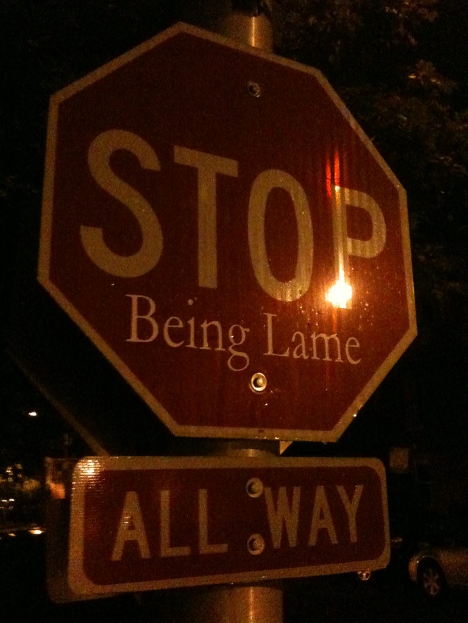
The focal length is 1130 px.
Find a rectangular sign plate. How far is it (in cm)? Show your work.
Position in the image: (223, 521)
Opposite edges: (70, 529), (387, 511)
Size in the image = √((387 - 70)² + (529 - 511)²) = 318 px
Actual size ≈ 40.5 cm
Distance = focal length × actual size / size in the image = 1130 × 40.5 / 318 = 143.9 cm
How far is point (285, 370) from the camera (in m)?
1.556
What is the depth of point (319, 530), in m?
1.498
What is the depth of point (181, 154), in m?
1.596
